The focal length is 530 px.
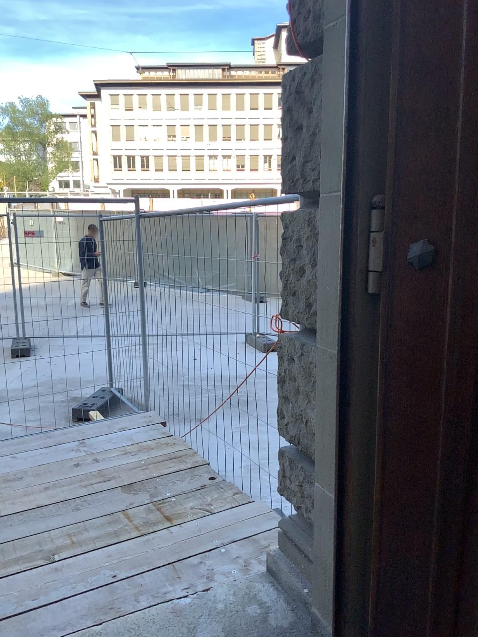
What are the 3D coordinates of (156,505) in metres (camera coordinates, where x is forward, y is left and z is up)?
(2.98, 0.46, -1.09)

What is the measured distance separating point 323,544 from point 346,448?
704 mm

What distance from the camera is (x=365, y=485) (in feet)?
4.51

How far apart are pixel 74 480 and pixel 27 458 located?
1.72 feet

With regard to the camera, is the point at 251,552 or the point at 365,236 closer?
the point at 365,236

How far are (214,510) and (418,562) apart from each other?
6.03 feet

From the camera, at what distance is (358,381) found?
1.34 metres

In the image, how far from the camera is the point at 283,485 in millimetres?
2234

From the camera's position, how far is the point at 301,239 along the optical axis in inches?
78.3

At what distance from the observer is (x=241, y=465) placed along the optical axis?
4117mm

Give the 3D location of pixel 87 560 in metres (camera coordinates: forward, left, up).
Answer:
(2.50, 0.71, -1.17)

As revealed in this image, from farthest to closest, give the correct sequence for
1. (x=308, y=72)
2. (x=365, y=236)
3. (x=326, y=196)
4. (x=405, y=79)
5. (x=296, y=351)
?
(x=296, y=351), (x=308, y=72), (x=326, y=196), (x=365, y=236), (x=405, y=79)

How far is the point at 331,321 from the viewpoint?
1667 mm

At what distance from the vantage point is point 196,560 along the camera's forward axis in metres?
2.49

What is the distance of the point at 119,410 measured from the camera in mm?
4602

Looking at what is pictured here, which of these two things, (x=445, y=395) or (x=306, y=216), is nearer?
(x=445, y=395)

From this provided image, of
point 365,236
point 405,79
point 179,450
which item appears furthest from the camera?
point 179,450

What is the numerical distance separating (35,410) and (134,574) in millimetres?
2382

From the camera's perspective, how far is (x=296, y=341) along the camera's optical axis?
209 cm

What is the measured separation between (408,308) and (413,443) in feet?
1.04

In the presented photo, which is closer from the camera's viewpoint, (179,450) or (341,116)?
(341,116)

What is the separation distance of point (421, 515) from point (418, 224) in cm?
68

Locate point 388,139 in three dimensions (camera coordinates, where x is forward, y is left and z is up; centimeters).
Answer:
(119, -34, 39)
